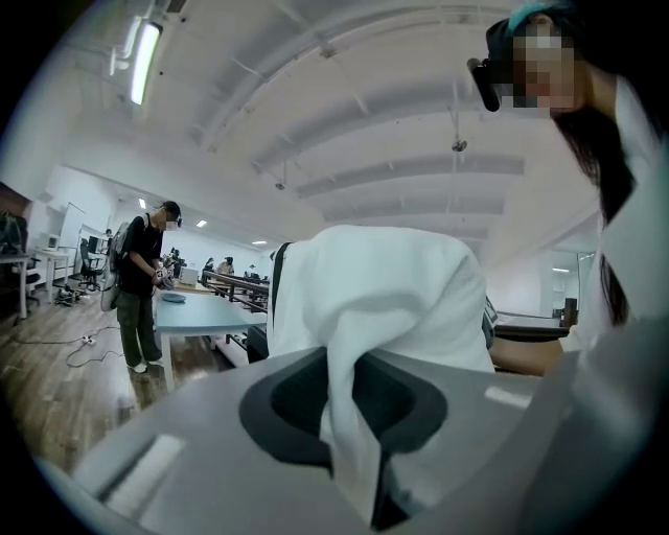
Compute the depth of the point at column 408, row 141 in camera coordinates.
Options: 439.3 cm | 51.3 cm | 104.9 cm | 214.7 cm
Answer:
214.7 cm
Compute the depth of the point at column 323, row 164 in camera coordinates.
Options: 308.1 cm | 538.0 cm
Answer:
308.1 cm
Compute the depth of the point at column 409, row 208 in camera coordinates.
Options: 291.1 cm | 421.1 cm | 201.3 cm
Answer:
421.1 cm
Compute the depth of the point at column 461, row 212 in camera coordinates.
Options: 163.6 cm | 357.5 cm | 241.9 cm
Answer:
357.5 cm
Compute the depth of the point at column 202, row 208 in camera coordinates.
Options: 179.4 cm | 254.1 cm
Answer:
254.1 cm
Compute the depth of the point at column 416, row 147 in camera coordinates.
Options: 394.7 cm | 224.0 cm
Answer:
224.0 cm
